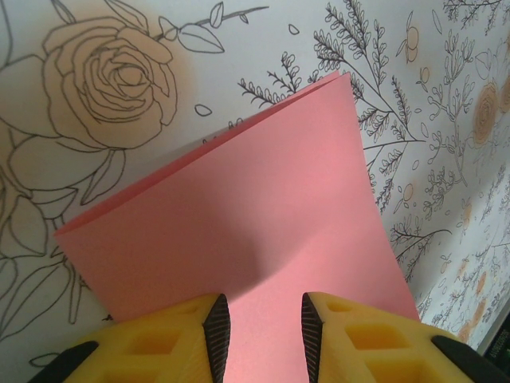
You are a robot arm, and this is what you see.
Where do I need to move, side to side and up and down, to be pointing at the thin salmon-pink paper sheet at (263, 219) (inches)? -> left: 0.0 inches / up: 0.9 inches
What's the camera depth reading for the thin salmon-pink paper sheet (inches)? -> 3.8 inches
